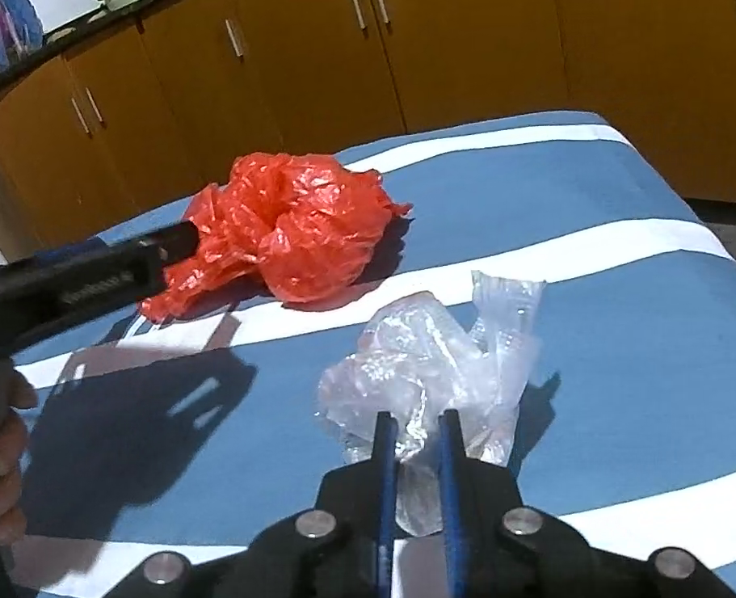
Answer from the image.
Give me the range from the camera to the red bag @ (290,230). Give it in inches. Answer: Maybe 8.8 inches.
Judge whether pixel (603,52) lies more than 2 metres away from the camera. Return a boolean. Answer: false
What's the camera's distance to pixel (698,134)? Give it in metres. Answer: Approximately 0.773 metres.
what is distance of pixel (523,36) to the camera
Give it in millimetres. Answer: The depth is 821 millimetres.
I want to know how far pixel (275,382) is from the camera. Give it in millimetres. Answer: That's 211 millimetres.
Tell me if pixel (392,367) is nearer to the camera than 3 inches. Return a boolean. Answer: false
